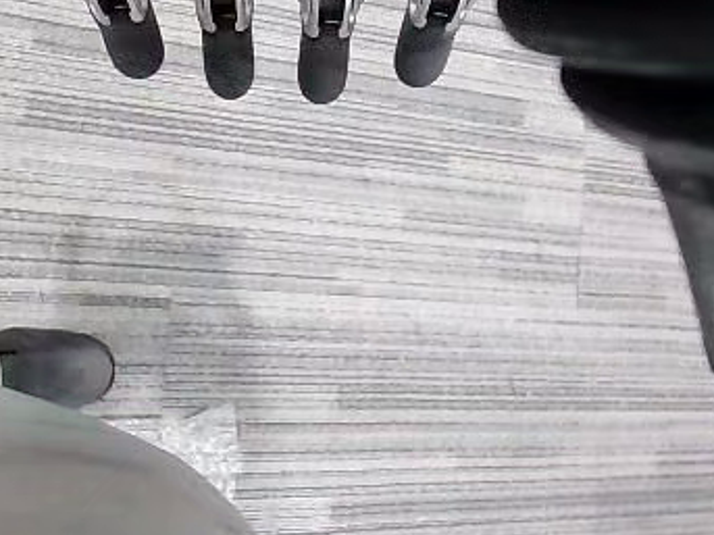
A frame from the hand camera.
1. I'd like the distance from the camera to the surface at column 13, row 504. I need it in inches. Just the number.
4.9
2. I'd like the distance from the camera to the surface at column 138, row 259. I need it in inches. Just the number.
22.0
3. I'd like the distance from the camera to the surface at column 234, row 238. I need it in inches. Just the number.
23.2
4. I'd like the distance from the camera to the surface at column 107, row 486. I need it in inches. Just the number.
5.6
5. I'd like the distance from the camera to the surface at column 288, row 423. I need it in inches. Just the number.
24.0
6. I'd like the distance from the camera to the surface at column 610, row 9. I need it in inches. Just the number.
2.7
7. Estimate the true distance between the surface at column 138, row 259 and the surface at column 288, row 423. I need it in inches. Just the number.
8.3
